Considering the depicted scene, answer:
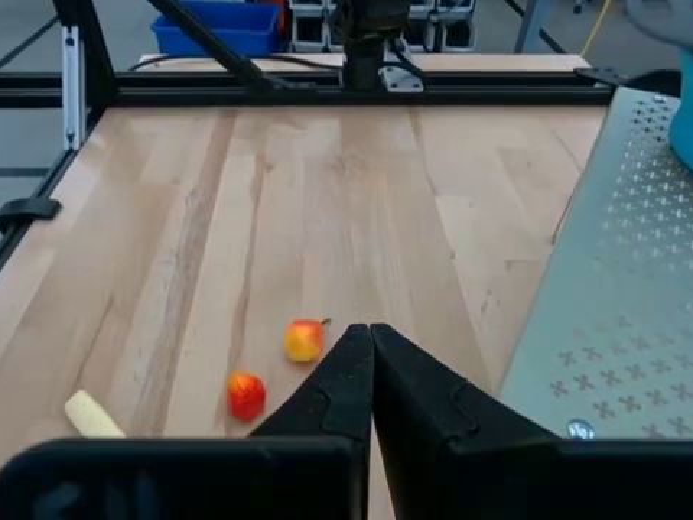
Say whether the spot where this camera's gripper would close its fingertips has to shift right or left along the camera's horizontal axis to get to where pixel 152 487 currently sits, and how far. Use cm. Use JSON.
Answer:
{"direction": "left", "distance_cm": 1.9}

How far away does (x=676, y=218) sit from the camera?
0.252m

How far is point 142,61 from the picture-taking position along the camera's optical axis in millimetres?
733

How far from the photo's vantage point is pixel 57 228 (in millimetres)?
450

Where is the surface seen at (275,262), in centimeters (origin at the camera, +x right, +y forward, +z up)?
(-6.7, 43.1, -0.2)

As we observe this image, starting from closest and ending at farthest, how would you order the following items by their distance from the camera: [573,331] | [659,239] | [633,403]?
1. [633,403]
2. [573,331]
3. [659,239]

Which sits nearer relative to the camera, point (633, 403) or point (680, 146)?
point (633, 403)

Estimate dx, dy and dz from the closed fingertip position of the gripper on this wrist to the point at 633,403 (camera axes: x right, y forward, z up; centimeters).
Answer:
(10.0, 6.5, -3.3)

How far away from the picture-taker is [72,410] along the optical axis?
304mm

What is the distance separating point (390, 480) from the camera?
0.279 feet

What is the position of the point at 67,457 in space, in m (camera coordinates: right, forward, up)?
(-0.021, 0.033, -0.015)

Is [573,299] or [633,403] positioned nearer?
[633,403]

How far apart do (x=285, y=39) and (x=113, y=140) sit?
1.893 meters

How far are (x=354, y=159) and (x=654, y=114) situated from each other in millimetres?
306

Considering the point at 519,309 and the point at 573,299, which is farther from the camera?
the point at 519,309

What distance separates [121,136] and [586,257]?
1.825 ft

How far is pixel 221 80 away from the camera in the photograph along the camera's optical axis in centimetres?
65.5

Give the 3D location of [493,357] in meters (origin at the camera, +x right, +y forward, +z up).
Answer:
(0.113, 0.368, -0.076)

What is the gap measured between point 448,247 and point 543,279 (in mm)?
236

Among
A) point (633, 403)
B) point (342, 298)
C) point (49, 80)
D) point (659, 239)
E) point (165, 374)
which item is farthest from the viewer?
point (49, 80)

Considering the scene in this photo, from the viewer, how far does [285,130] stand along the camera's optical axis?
60.1 cm

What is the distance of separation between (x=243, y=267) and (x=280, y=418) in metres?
0.371

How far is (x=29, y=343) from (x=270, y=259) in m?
0.209

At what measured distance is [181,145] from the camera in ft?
1.861

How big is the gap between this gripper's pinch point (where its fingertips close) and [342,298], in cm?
29.5

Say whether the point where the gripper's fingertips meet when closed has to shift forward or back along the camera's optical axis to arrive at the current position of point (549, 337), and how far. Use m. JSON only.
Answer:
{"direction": "forward", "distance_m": 0.085}

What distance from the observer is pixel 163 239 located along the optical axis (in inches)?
17.60
